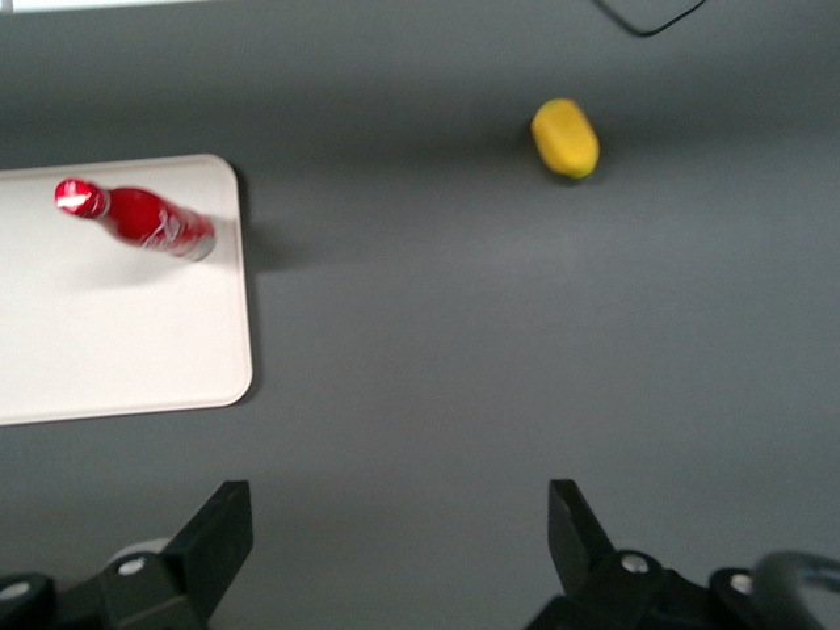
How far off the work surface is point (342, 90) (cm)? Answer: Measured up from the work surface, point (342, 90) is at 0.0 centimeters.
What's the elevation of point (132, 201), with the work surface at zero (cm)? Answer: Relative to the work surface, the height of point (132, 201) is 14.0 centimeters.
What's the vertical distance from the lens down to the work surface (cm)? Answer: The camera is 54.8 centimeters above the work surface.
